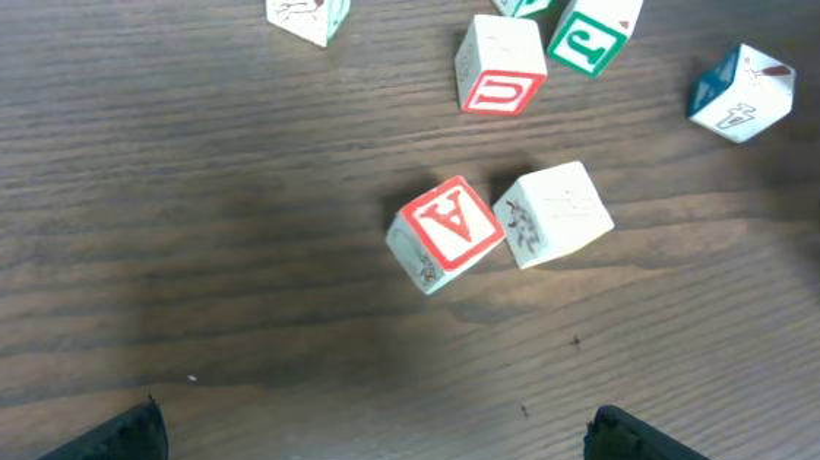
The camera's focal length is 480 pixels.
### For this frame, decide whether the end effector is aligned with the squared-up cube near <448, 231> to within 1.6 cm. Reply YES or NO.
NO

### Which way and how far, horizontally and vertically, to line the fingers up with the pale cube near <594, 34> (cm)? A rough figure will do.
right 11 cm and up 7 cm

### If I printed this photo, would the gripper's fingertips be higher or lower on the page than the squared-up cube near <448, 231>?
lower

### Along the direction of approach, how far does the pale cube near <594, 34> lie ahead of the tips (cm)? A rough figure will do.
18 cm

